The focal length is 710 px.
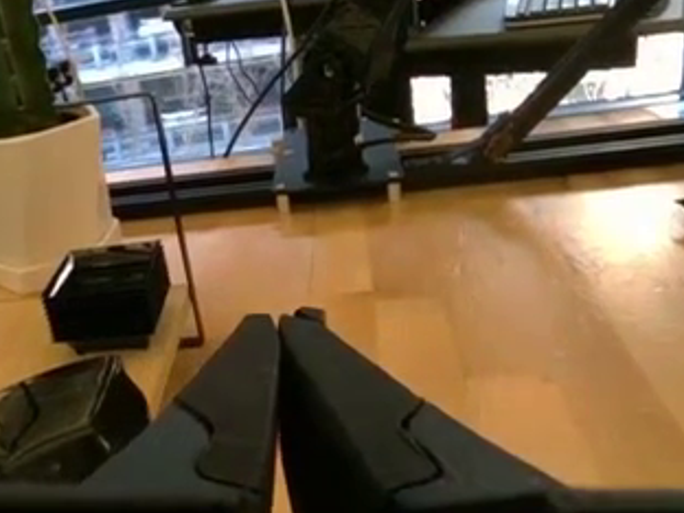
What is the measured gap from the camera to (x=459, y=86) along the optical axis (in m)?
1.09

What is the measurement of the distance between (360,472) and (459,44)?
3.404 feet

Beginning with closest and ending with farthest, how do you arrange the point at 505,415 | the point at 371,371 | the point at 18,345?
the point at 371,371 < the point at 505,415 < the point at 18,345

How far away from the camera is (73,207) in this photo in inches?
22.99

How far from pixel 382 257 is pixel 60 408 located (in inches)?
12.71

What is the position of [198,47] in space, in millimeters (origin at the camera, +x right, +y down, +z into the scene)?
(-252, -369, 1211)

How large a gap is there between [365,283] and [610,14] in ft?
1.14

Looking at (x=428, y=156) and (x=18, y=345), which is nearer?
(x=18, y=345)

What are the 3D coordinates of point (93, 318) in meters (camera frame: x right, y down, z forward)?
(-0.151, 0.038, 0.415)

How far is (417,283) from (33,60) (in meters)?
0.36

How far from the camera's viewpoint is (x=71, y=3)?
3.01 m

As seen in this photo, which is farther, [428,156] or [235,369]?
[428,156]

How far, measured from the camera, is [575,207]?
64.6 cm

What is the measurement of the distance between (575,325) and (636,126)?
1.124 feet

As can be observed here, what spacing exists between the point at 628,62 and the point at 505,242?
0.54 metres

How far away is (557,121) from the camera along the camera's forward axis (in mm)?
780

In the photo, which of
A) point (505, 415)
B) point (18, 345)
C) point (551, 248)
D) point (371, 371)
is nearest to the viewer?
point (371, 371)

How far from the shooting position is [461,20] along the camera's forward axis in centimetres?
113.2

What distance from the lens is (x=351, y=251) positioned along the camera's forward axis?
2.001 feet

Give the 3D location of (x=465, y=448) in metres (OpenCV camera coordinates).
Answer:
(0.011, 0.018, 0.069)

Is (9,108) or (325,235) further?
(325,235)

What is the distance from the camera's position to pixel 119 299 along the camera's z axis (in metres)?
0.41

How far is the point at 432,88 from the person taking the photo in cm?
109.8
